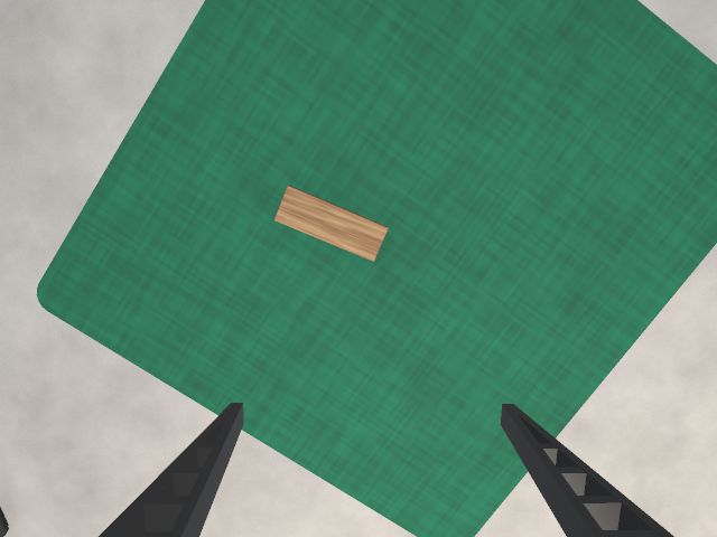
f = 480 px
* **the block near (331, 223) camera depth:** 0.320m
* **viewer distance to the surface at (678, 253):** 0.340m
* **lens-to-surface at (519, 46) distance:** 0.314m
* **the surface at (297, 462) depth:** 0.366m
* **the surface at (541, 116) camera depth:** 0.322m
